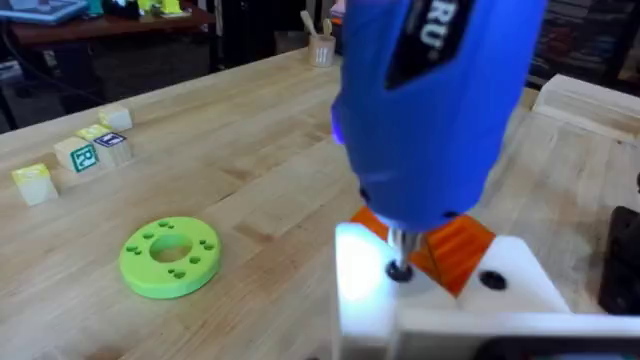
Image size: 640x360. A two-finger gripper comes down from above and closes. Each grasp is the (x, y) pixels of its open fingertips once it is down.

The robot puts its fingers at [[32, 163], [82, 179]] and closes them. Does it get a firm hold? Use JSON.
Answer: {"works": false, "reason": "misses"}

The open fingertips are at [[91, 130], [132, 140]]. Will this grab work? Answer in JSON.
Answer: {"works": false, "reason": "slips"}

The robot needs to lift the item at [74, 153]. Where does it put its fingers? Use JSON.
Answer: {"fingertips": [[54, 164], [131, 147]]}

